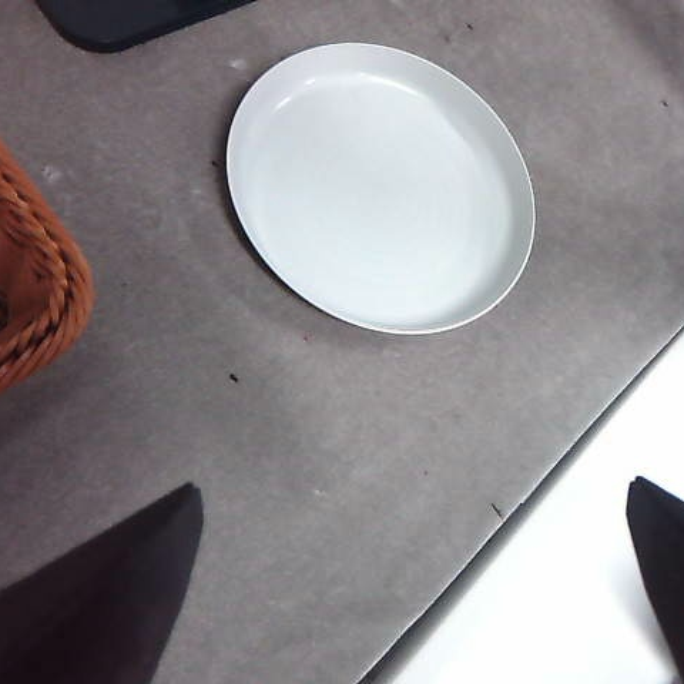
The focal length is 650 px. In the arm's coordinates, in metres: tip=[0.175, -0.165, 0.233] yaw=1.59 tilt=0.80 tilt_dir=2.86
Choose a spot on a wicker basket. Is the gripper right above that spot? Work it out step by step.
Wicker basket: pixel (22, 284)
Going straight down, the gripper lands at: (288, 570)
Gap right in the image: about -0.125 m
Gap up in the image: about 0.108 m
Image right, in the arm's axes = (cos(yaw), sin(yaw)) = (cos(1.59), sin(1.59)) = (-0.019, 1.000)
Image up, in the arm's axes = (-sin(yaw), cos(yaw)) = (-1.000, -0.019)
Move = gap right * image right + gap up * image up = -0.125 * (-0.019, 1.000) + 0.108 * (-1.000, -0.019) = (-0.106, -0.127) m
New position = tip + move = (0.175, -0.165) + (-0.106, -0.127) = (0.069, -0.292) m
Length of the move = sqrt((-0.106)^2 + (-0.127)^2) = 0.165 m
Lined up (within 0.02 m)? 0.165 >= 0.02, so no
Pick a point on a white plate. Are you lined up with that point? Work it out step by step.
White plate: pixel (382, 191)
Going straight down, the gripper lands at: (288, 570)
Gap right in the image: about 0.038 m
Gap up in the image: about 0.216 m
Image right, in the arm's axes = (cos(yaw), sin(yaw)) = (cos(1.59), sin(1.59)) = (-0.019, 1.000)
Image up, in the arm's axes = (-sin(yaw), cos(yaw)) = (-1.000, -0.019)
Move = gap right * image right + gap up * image up = 0.038 * (-0.019, 1.000) + 0.216 * (-1.000, -0.019) = (-0.217, 0.034) m
New position = tip + move = (0.175, -0.165) + (-0.217, 0.034) = (-0.042, -0.131) m
Length of the move = sqrt((-0.217)^2 + 0.034^2) = 0.220 m
Lined up (within 0.02 m)? 0.220 >= 0.02, so no
